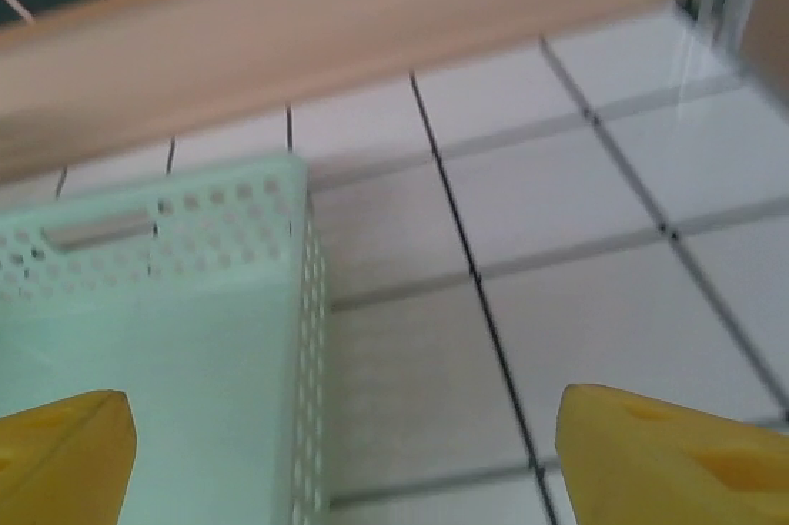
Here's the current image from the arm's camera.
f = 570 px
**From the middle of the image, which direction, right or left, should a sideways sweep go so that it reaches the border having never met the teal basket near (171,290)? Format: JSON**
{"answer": "right"}

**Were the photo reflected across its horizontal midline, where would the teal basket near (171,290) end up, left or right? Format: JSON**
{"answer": "left"}

